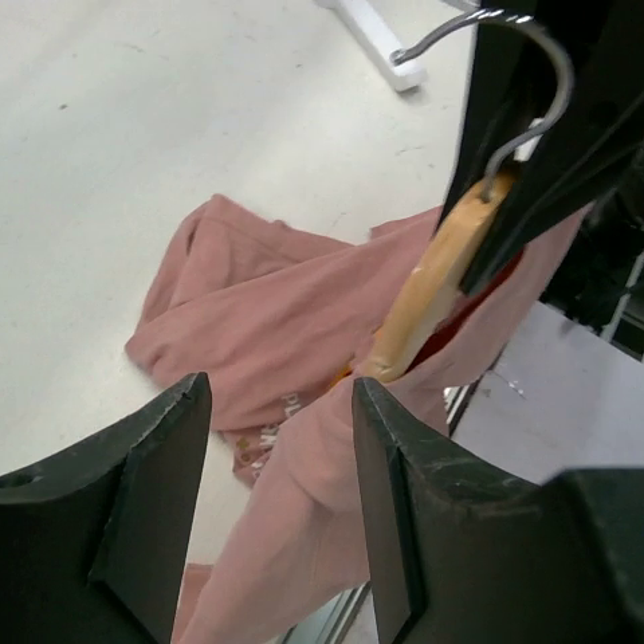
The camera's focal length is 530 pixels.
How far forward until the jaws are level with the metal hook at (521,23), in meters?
0.081
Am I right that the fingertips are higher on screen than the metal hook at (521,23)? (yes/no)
No.
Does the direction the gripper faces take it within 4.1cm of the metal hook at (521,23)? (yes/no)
No.
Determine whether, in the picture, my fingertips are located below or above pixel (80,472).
Above.
